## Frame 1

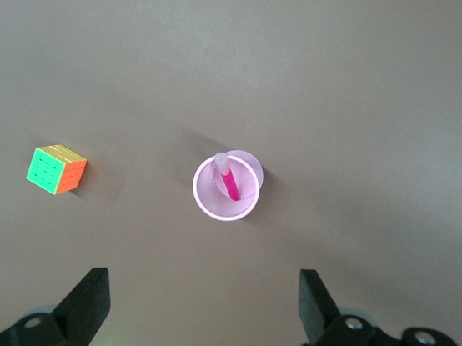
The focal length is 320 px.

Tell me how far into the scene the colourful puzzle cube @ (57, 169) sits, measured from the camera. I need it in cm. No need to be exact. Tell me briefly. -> Approximately 52 cm.
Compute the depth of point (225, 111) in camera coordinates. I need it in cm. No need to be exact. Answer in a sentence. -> It's roughly 51 cm from the lens.
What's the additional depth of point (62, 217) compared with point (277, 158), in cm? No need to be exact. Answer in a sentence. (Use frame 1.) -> Point (62, 217) is 9 cm farther back.
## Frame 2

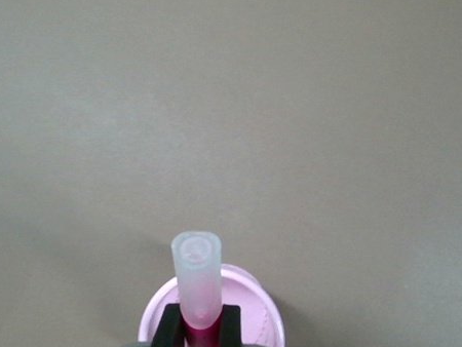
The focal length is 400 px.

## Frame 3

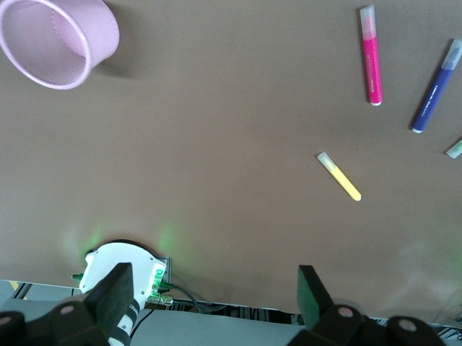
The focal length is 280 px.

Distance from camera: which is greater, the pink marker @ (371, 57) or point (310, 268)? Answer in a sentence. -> It would be the pink marker @ (371, 57).
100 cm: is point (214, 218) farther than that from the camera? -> No
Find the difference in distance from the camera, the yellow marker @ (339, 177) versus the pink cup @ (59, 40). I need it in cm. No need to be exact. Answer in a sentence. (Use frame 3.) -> Depth difference is 13 cm.
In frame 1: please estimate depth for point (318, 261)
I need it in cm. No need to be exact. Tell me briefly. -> Roughly 52 cm.
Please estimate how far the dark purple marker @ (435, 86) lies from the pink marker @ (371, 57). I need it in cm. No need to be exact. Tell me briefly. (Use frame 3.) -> Looks like 11 cm.
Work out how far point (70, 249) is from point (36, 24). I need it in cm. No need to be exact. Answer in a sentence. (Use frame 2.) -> I get 22 cm.
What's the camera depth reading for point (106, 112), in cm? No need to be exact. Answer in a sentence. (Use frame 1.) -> It's about 55 cm away.
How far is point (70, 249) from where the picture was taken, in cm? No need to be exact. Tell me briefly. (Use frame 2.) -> 35 cm or so.
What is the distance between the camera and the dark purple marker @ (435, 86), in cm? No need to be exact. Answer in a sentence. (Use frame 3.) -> I'd estimate 39 cm.
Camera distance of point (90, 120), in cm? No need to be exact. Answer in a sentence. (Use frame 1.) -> The camera is 56 cm from point (90, 120).
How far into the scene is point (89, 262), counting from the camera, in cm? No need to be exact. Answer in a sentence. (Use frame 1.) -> That's 61 cm.
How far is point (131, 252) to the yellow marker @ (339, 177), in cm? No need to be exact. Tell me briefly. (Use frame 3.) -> Estimated: 47 cm.
